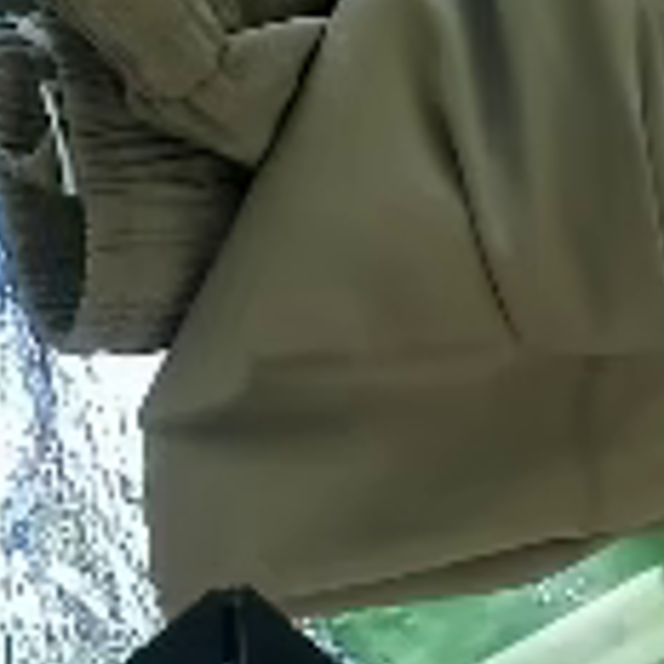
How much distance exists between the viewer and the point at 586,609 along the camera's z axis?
489mm

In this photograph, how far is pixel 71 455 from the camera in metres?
0.427

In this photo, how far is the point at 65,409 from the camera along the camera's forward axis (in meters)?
0.427

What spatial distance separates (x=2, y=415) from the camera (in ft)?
1.378
